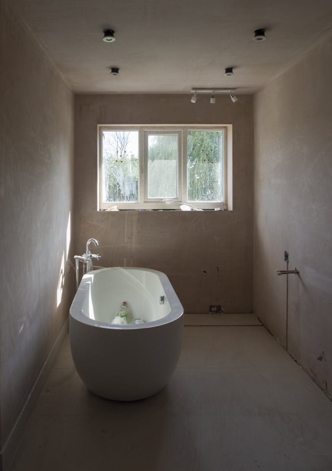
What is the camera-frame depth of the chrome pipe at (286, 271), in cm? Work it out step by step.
Edges: (275, 272), (299, 271)
Actual span across the line of sight ≈ 18.5 cm
Apparent span = √((299 - 275)² + (272 - 271)²) = 24 px
Focal length ≈ 340 px
Depth = focal length · actual span / apparent span = 340 · 18.5 / 24 = 262.1 cm
